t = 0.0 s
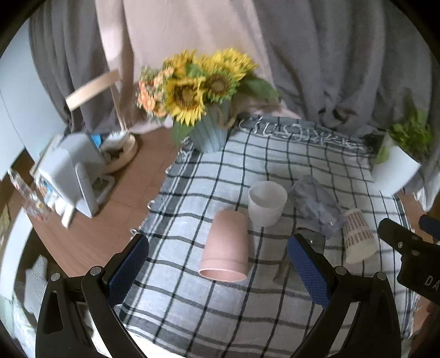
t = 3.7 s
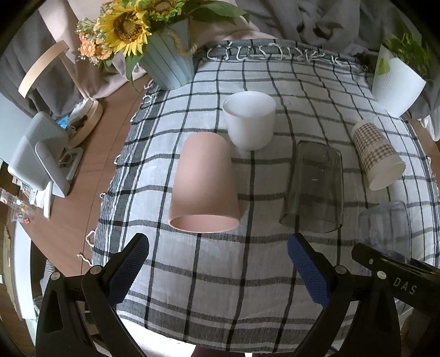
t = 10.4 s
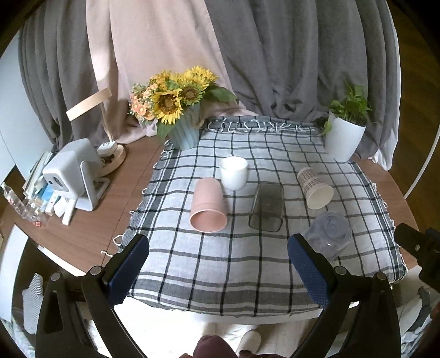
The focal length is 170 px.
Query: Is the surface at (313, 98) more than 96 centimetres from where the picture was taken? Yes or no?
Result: No.
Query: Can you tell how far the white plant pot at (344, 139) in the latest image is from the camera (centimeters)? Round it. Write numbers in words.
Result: Forty-one centimetres.
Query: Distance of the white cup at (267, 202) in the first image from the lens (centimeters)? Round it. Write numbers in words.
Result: Twenty-seven centimetres.
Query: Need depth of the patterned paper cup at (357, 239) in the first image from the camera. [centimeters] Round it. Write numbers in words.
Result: Twenty-one centimetres.
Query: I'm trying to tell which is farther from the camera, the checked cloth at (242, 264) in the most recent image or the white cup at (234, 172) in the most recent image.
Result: The white cup.
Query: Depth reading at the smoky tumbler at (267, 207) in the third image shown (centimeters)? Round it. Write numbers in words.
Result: Thirty-eight centimetres.
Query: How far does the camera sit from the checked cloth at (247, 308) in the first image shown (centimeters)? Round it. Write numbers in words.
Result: Twenty-two centimetres.
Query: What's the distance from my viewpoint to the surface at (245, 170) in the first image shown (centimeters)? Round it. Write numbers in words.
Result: Forty-one centimetres.
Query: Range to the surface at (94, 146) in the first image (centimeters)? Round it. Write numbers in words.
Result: Thirty-two centimetres.
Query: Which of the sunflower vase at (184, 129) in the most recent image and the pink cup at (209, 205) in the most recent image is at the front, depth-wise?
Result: The pink cup.
